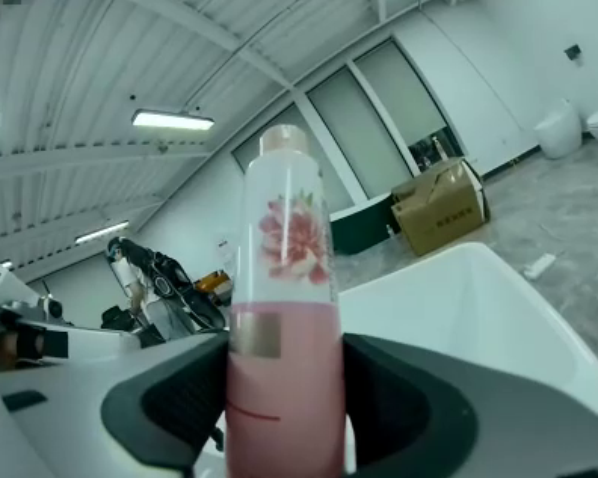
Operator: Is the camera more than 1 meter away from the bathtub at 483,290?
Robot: No
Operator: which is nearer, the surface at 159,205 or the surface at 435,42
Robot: The surface at 435,42, by the look of it.
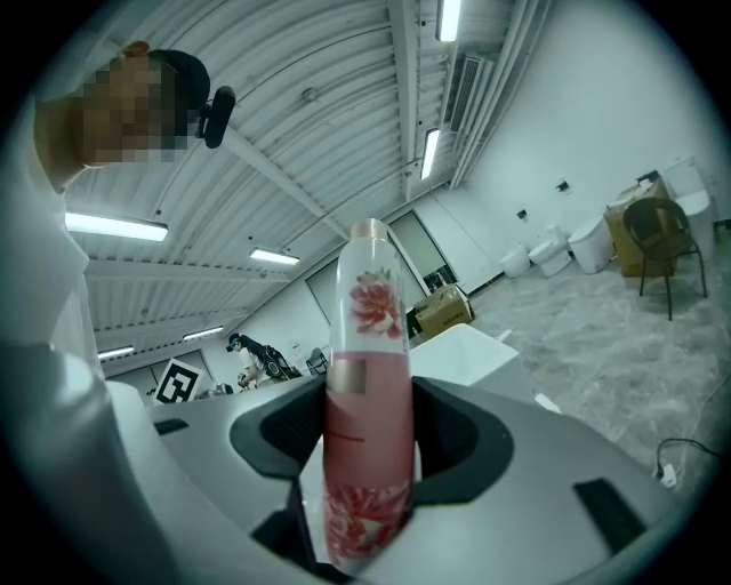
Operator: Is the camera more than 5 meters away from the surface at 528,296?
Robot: No
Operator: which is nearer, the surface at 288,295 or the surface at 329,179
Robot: The surface at 329,179, by the look of it.
